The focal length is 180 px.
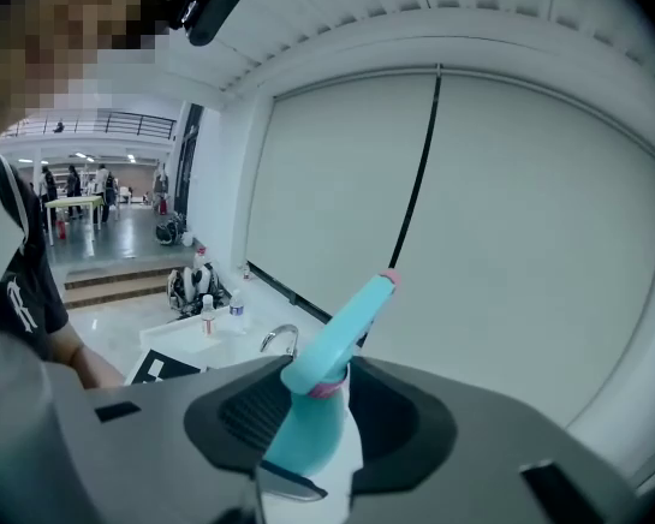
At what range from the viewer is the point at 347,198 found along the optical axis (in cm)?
134.8

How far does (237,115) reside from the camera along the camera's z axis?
184.7 cm

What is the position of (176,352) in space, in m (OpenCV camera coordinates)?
(-0.612, 0.365, 0.551)

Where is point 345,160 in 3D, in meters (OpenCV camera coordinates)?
(0.144, -0.791, 1.316)

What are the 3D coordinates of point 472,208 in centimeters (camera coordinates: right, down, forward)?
(82.8, -31.0, 86.7)

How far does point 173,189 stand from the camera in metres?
3.947

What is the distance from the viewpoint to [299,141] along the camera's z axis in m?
1.555

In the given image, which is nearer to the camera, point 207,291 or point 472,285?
point 472,285

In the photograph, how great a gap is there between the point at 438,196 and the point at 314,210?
968 mm

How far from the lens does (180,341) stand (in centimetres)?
60.7

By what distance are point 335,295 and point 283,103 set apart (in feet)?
6.957

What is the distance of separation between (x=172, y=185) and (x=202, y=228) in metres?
2.920

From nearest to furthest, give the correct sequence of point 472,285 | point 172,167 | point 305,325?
1. point 472,285
2. point 305,325
3. point 172,167

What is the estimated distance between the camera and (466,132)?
80.7 centimetres

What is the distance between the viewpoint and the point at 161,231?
262.8cm

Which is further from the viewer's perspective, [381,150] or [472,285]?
[381,150]

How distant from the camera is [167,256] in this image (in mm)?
2362

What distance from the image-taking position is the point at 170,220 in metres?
2.900

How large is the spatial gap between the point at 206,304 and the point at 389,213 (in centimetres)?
118.7

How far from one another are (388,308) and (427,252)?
0.456 m

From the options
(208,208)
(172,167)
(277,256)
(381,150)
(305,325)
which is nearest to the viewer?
(381,150)

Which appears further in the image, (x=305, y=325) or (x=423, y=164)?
(x=305, y=325)

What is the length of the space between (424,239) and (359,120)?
3.331 ft
